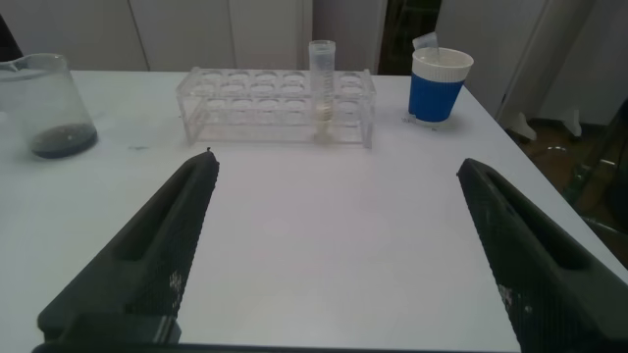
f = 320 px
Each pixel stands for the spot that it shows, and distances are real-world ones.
**What distance separates the point at (604, 75) from the point at (251, 313)?**
2183 mm

**Figure out whether the point at (604, 75) or the point at (113, 189) is nearer the camera.**
the point at (113, 189)

**please estimate depth for the point at (285, 53)**
1116 mm

**Looking at this photo, what's the depth of the point at (259, 156)?**
396 mm

**What is the distance between the point at (154, 50) and the point at (285, 53), measured point to point?**
638 mm

**Give me the range from the camera to the point at (251, 313).**
242 mm

